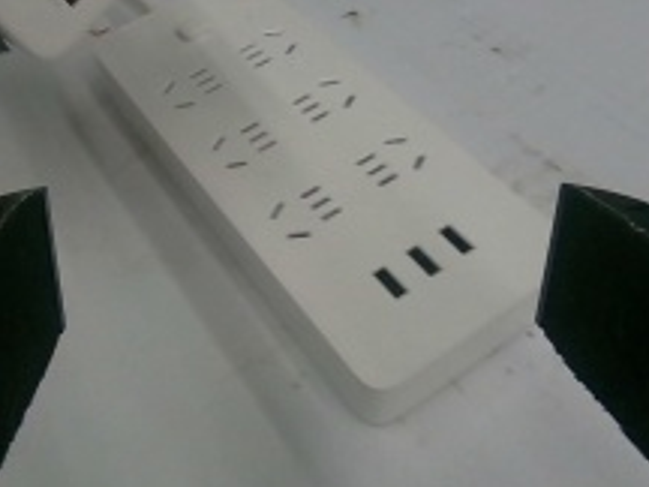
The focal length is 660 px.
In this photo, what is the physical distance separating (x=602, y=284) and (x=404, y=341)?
10.6 centimetres

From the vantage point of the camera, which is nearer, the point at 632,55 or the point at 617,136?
the point at 617,136

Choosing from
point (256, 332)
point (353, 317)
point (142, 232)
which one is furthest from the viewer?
point (142, 232)

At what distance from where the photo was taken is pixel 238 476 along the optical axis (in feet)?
0.683

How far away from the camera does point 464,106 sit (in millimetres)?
301

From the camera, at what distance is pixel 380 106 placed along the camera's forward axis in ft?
0.858

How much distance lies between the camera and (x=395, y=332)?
20.4 cm

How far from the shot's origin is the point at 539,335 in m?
0.235

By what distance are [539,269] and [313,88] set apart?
11.5cm

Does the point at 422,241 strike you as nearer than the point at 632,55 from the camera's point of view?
Yes

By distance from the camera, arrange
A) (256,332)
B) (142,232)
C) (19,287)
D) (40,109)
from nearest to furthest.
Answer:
(19,287), (256,332), (142,232), (40,109)

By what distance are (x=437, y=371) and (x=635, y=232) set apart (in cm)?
12.1

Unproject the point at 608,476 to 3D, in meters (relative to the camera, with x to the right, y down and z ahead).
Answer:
(0.085, 0.071, 0.207)

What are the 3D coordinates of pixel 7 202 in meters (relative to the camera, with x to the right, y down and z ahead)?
(-0.049, -0.006, 0.096)

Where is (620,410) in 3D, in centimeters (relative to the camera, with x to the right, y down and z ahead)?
(4.2, 2.4, 9.8)

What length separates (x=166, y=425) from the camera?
21.8cm

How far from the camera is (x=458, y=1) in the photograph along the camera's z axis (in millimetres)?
345

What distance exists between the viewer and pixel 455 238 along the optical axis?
0.224m

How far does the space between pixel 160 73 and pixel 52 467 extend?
6.54 inches

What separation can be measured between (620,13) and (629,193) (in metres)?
0.113

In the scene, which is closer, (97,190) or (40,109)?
(97,190)

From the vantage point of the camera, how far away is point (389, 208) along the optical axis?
23.2cm

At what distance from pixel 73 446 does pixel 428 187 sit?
15.3 cm
